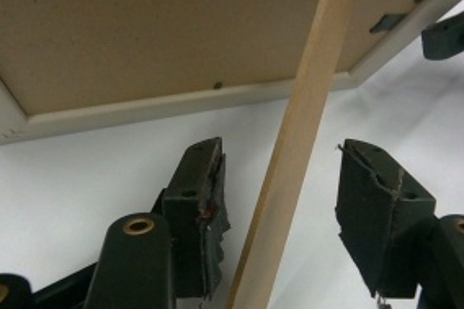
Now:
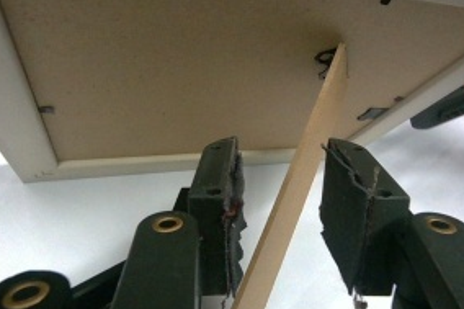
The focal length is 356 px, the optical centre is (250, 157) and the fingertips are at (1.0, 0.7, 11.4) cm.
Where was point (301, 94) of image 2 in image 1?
out of view
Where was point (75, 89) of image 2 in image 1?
[12, 6]
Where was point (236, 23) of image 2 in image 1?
out of view
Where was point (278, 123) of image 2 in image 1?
[277, 44]
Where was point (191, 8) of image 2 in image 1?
out of view
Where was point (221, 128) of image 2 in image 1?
[209, 55]
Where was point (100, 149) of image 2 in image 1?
[71, 100]
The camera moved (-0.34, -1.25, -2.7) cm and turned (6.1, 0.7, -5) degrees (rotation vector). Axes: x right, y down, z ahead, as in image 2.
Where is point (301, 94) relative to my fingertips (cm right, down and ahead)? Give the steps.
Same point in image 1: out of view, so can't triangulate
Depth ≈ 19.9 cm
Right of the camera = (x - centre x) * depth / focal length = (301 - 250) * 19.9 / 356 = 2.9 cm
Down from the camera = (y - centre y) * depth / focal length = (94 - 157) * 19.9 / 356 = -3.5 cm
From the fingertips = (right, down, depth) - fingertips = (2.9, -3.5, 19.9) - (1.0, 0.7, 11.4) = (1.9, -4.2, 8.5) cm
Would closing now pinch that exact spot? no
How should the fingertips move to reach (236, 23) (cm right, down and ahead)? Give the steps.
Same point in image 1: out of view, so can't triangulate
Depth ≈ 13.4 cm
Right of the camera = (x - centre x) * depth / focal length = (236 - 250) * 13.4 / 356 = -0.5 cm
Down from the camera = (y - centre y) * depth / focal length = (23 - 157) * 13.4 / 356 = -5.0 cm
From the fingertips = (right, down, depth) - fingertips = (-0.5, -5.0, 13.4) - (1.0, 0.7, 11.4) = (-1.5, -5.7, 2.0) cm
Would closing now pinch that exact spot? no
